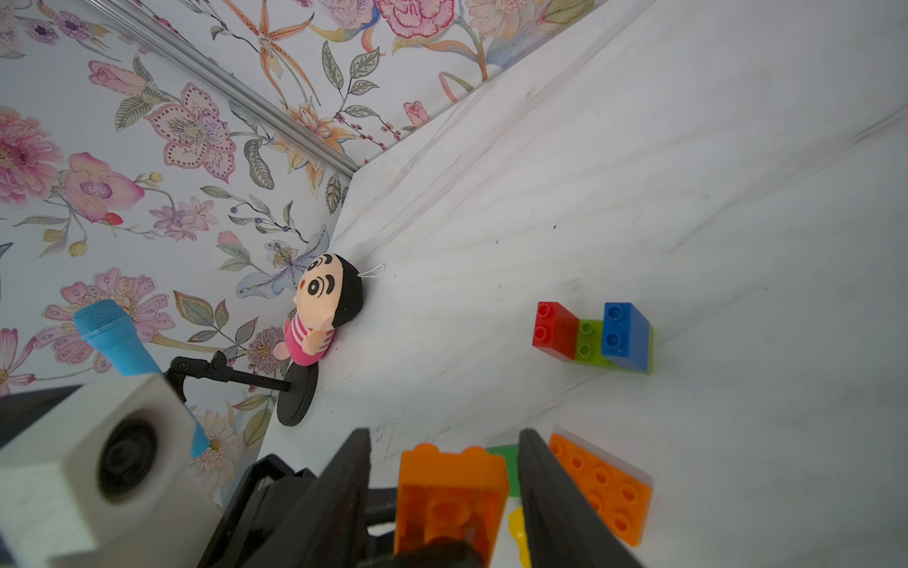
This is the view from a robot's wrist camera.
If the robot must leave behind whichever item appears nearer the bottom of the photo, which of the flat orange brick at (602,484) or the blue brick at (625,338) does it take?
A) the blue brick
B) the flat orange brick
A)

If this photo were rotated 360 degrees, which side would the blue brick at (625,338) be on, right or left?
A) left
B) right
B)

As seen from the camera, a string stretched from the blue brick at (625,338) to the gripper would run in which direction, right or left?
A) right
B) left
B)

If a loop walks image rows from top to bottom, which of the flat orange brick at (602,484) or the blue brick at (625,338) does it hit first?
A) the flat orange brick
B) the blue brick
B)

